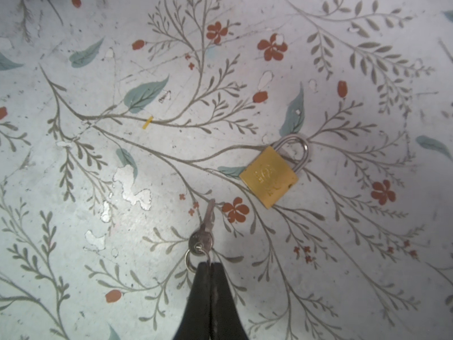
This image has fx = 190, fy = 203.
Getting the TCP in line with the brass padlock takes 3.3 cm to the right and 3.5 cm up.
To line the gripper up with the smaller key, it needs to move 0.5 cm to the left.
The remaining forward travel before the fingers are even with the brass padlock is 3.0 cm.
In the gripper's forward direction, the gap from the tips to the smaller key measures 2.4 cm.
